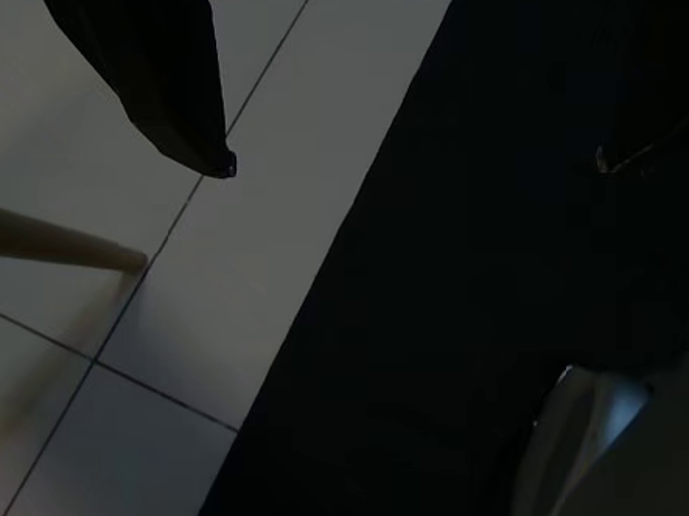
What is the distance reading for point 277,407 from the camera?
553mm

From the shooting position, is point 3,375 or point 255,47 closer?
point 3,375

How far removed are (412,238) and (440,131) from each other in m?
0.122

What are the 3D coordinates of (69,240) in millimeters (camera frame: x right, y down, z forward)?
(-229, -15, 520)

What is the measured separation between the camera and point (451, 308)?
549mm

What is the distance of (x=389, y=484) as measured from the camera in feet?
1.664

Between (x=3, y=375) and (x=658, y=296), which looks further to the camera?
(x=3, y=375)

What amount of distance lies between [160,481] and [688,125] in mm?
559

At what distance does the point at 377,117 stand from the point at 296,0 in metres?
0.211

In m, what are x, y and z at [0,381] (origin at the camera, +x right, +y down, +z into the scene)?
(-0.345, 0.124, 0.631)

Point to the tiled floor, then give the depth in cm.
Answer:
[11, 324], 65.2 cm

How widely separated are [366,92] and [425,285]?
23.4cm

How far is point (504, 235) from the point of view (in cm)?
56.2

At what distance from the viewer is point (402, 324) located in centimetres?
55.5

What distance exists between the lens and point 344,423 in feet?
1.755

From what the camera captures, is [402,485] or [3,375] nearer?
[402,485]

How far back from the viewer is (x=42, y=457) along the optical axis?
1.939ft

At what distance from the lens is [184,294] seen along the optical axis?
2.027 ft
